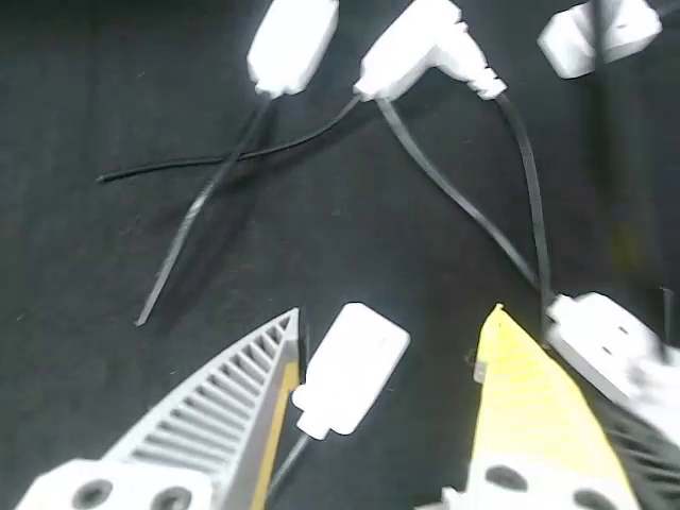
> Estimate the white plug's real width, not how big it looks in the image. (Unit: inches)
1.3
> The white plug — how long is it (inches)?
2.3
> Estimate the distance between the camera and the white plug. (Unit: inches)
8.0
